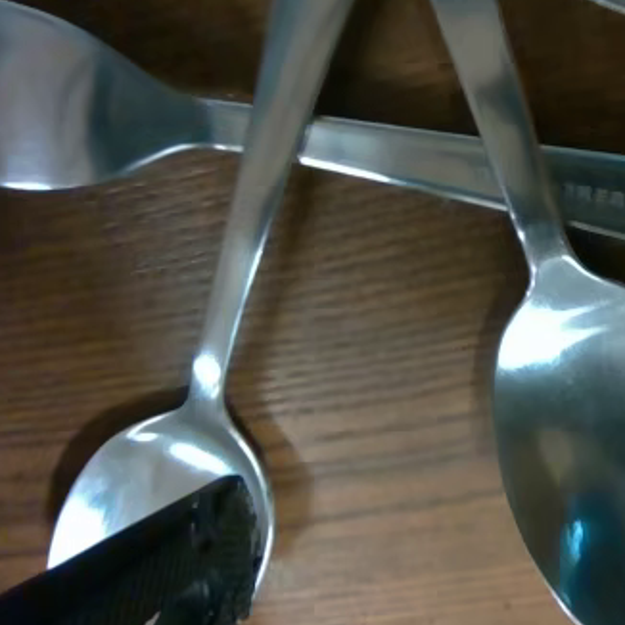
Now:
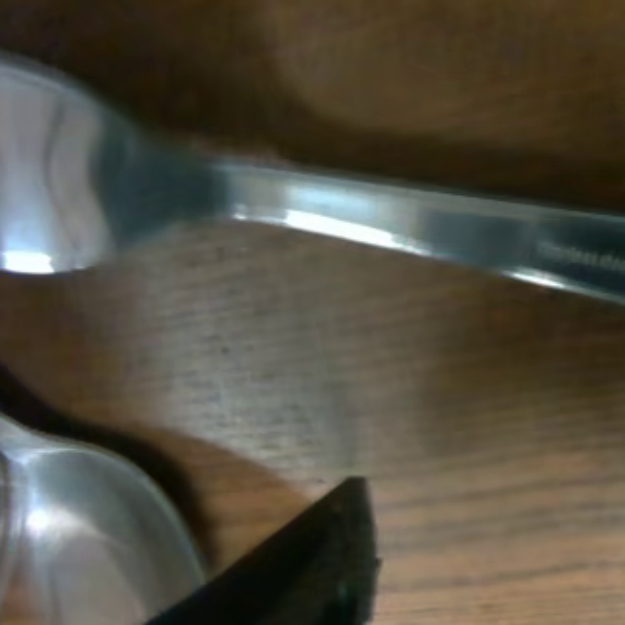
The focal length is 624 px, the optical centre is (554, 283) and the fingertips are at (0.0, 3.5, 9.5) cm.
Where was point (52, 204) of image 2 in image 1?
[51, 130]
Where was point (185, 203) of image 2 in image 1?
[172, 132]
